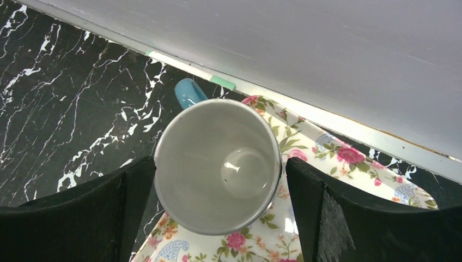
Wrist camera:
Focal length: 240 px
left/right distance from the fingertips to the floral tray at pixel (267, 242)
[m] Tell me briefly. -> Around 0.042 meters right.
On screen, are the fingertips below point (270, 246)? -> No.
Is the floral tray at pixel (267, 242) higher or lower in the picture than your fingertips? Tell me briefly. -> The floral tray at pixel (267, 242) is lower in the picture.
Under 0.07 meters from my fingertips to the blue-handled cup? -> Yes
